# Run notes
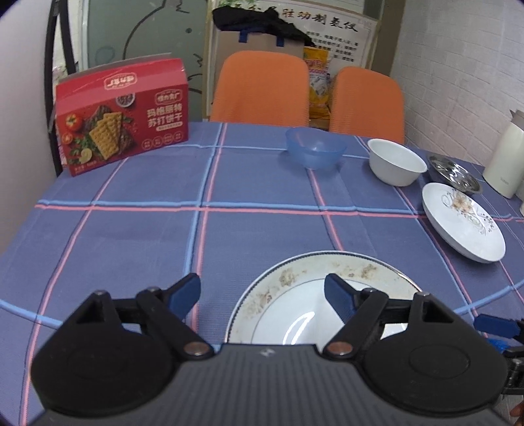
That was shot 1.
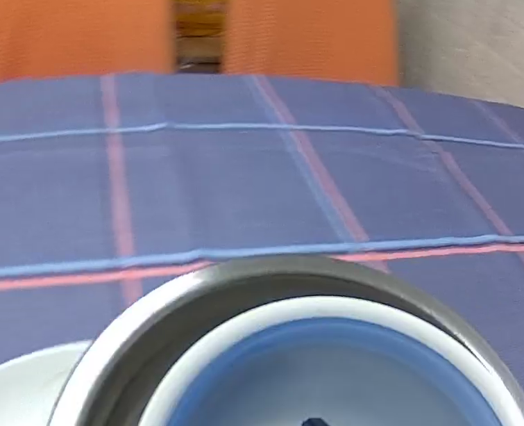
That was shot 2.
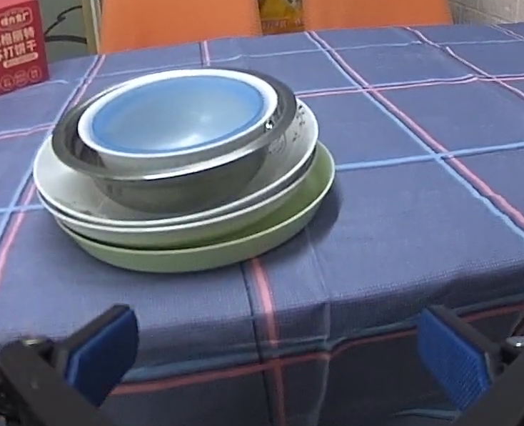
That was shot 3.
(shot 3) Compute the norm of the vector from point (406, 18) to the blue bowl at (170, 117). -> 998 mm
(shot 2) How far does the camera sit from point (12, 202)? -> 299 mm
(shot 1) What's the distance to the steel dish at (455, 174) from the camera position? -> 393 mm
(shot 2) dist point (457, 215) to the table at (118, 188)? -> 251 mm
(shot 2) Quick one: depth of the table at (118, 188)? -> 327 mm
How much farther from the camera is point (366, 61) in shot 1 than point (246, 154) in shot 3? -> 868 mm
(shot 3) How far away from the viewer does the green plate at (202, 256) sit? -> 256 mm
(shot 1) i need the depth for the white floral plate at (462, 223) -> 310 mm
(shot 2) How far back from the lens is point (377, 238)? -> 336 mm
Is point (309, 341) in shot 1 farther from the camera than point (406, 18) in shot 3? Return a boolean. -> False
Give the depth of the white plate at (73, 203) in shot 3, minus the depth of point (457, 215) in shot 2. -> -119 mm
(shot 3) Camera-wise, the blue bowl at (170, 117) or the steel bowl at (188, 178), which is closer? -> The steel bowl
